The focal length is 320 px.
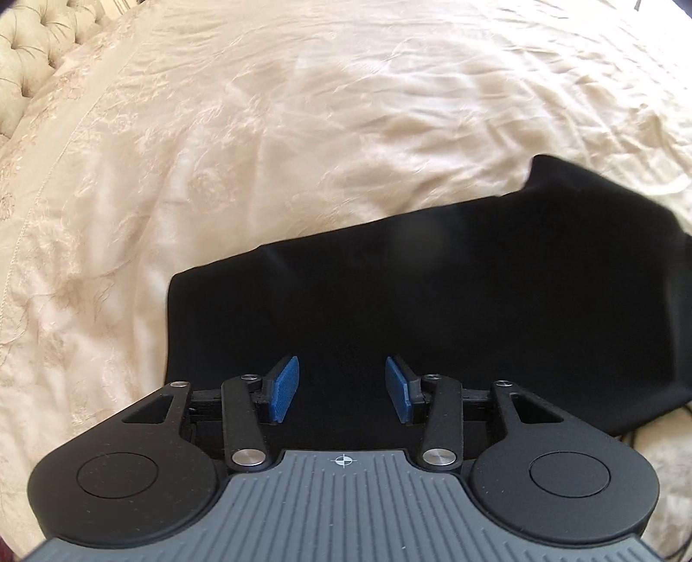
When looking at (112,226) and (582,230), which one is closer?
(582,230)

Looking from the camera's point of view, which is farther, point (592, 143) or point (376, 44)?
point (376, 44)

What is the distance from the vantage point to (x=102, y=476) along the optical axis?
42 millimetres

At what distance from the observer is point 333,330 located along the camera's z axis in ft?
0.66

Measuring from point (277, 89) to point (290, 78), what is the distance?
0.02 m

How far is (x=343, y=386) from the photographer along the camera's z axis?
0.19 metres

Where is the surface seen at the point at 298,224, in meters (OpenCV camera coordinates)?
(-0.034, -0.046, 0.234)

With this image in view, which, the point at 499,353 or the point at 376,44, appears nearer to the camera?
the point at 499,353

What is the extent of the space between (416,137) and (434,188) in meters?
0.06

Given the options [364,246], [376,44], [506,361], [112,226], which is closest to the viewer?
[506,361]

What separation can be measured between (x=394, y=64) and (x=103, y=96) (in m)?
0.47

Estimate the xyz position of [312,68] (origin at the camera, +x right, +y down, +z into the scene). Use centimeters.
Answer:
(-3.8, -26.1, 31.6)

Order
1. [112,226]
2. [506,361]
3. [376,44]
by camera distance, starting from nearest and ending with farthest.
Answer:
[506,361] < [112,226] < [376,44]

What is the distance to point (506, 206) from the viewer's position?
0.672 feet

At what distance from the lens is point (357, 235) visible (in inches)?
8.68

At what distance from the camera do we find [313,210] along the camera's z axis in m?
0.24

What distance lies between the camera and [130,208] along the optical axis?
263 mm

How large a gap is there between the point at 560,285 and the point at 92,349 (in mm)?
382

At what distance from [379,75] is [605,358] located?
339 mm

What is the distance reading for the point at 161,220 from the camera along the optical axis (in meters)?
0.25

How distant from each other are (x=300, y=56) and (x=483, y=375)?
414 millimetres

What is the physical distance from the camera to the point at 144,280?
237 millimetres

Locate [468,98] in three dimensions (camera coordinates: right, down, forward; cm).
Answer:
(12.8, -19.1, 26.6)
